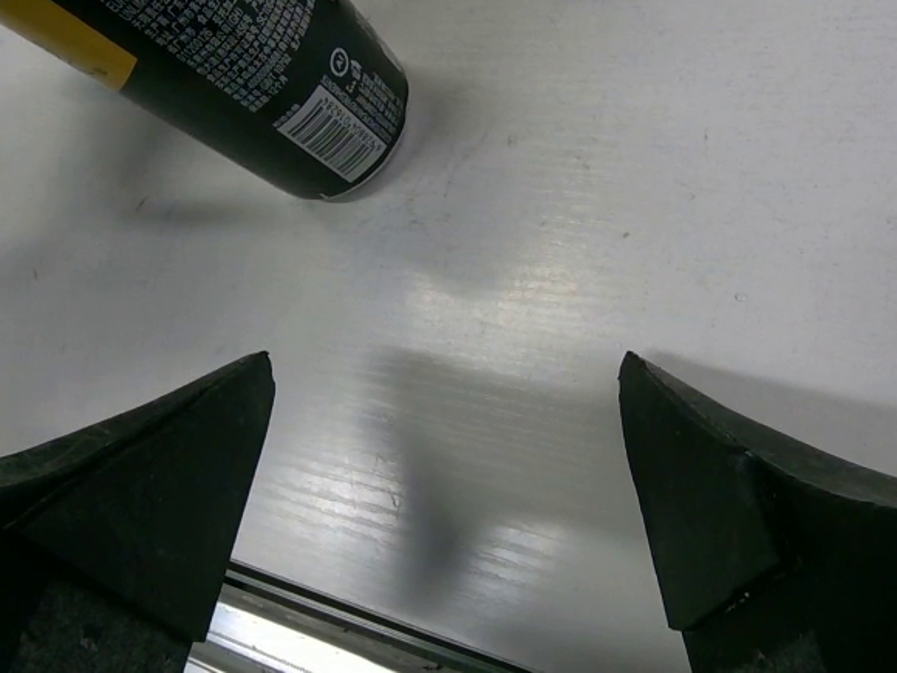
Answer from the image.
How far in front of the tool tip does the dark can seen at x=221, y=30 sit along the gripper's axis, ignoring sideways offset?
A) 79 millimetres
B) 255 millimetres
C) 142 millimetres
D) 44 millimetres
D
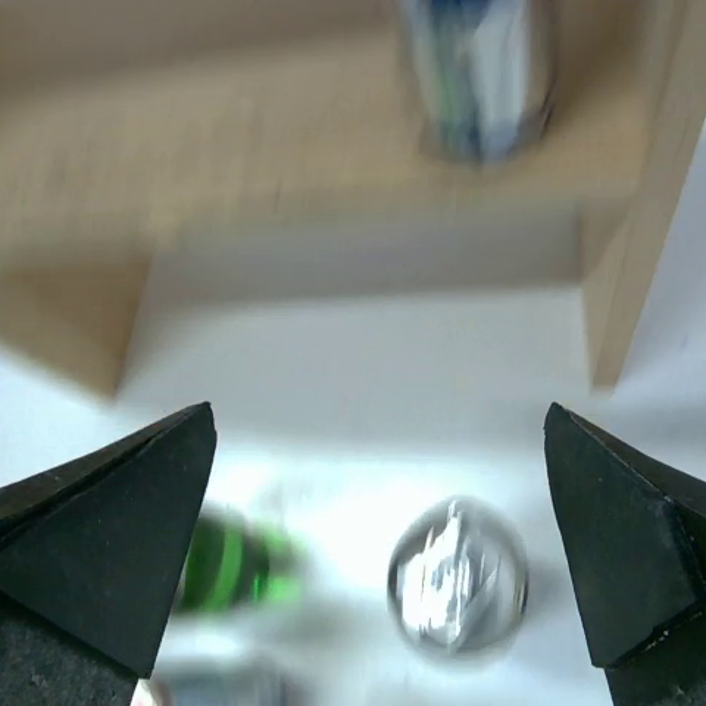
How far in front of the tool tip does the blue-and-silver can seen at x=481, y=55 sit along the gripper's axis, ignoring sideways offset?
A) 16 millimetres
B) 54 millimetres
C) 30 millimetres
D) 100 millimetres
D
